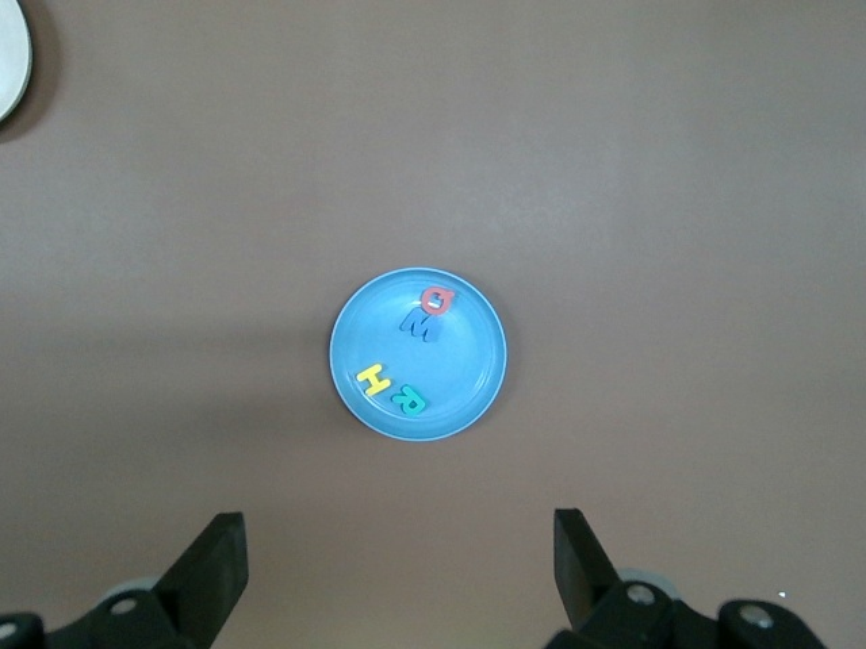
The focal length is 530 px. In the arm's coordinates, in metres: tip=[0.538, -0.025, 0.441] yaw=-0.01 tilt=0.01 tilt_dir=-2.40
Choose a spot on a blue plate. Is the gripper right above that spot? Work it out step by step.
Blue plate: pixel (420, 352)
Going straight down, the gripper lands at: (426, 331)
Gap right in the image ≈ -0.007 m
Gap up in the image ≈ -0.025 m
Image right, in the arm's axes = (cos(yaw), sin(yaw)) = (cos(-0.01), sin(-0.01)) = (1.000, -0.010)
Image up, in the arm's axes = (-sin(yaw), cos(yaw)) = (0.010, 1.000)
Move = gap right × image right + gap up × image up = -0.007 × (1.000, -0.010) + (-0.025) × (0.010, 1.000) = (-0.007, -0.025) m
New position = tip + move = (0.538, -0.025) + (-0.007, -0.025) = (0.531, -0.050) m
Distance to move = √((-0.007)² + (-0.025)²) = 0.026 m
Lined up (within 0.02 m)? 0.026 ≥ 0.02, so no
